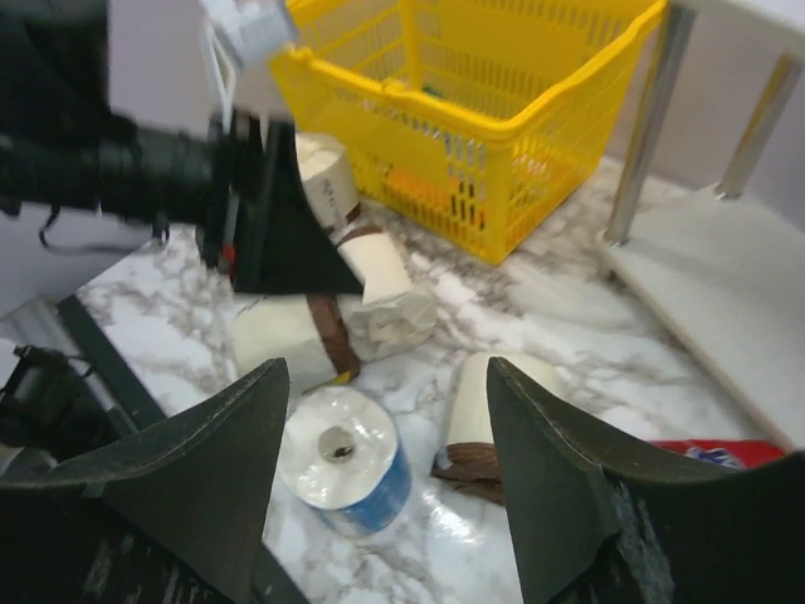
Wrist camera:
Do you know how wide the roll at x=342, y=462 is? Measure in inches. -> Maybe 5.5 inches.
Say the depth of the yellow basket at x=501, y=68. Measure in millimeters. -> 761 millimeters from the camera.
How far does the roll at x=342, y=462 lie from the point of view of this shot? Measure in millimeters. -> Roughly 422 millimeters from the viewpoint.
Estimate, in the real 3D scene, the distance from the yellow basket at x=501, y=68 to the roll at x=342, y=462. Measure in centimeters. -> Straight line: 63.8 centimeters.
